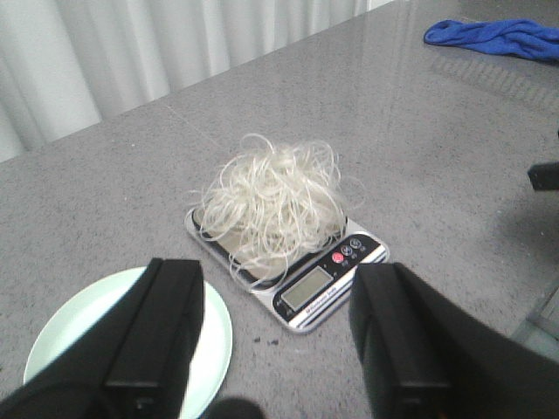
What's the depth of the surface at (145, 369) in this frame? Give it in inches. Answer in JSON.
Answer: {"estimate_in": 3.0}
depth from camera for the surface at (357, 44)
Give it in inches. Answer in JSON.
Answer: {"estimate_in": 35.2}
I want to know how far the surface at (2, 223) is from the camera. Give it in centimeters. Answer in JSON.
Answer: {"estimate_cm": 54.5}
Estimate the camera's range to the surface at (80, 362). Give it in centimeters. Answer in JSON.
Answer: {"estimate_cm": 7.4}
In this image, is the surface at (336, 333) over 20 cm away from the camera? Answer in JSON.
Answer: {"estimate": true}
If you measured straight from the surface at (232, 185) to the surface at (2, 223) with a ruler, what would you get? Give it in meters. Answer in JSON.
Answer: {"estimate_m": 0.322}
